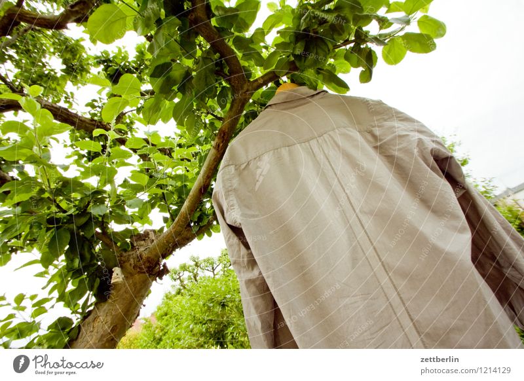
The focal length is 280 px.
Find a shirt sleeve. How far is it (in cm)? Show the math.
Pixel: (247, 275)
Opposite edges: (217, 179), (269, 347)
Size in the image = sqrt((269 - 217)**2 + (347 - 179)**2) = 176 px
Physical size ~ 44.6 cm
Depth = focal length * physical size / size in the image = 280 * 44.6 / 176 = 71.0 cm
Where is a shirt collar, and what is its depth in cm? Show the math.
Pixel: (293, 95)
Opposite edges: (267, 102), (324, 90)
Size in the image = sqrt((324 - 267)**2 + (102 - 90)**2) = 58 px
Physical size ~ 16.5 cm
Depth = focal length * physical size / size in the image = 280 * 16.5 / 58 = 79.7 cm
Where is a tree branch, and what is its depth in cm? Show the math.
Pixel: (194, 194)
Opposite edges: (146, 272), (248, 94)
Size in the image = sqrt((248 - 146)**2 + (272 - 94)**2) = 205 px
Physical size ~ 65.2 cm
Depth = focal length * physical size / size in the image = 280 * 65.2 / 205 = 89.1 cm
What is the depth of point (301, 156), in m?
0.759
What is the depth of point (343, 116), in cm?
78.0
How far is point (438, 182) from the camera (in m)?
0.684
